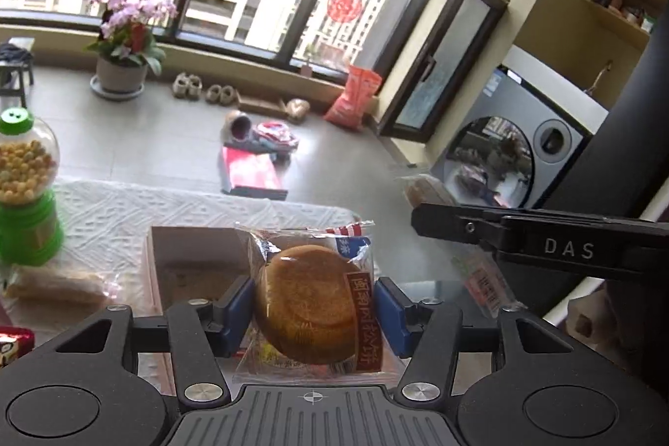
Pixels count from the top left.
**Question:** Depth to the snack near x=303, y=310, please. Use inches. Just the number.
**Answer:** 4.6

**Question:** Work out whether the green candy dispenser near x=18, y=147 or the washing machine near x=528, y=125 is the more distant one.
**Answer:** washing machine

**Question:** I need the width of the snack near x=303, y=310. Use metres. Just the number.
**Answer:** 0.033

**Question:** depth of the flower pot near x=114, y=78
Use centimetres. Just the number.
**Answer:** 148.4

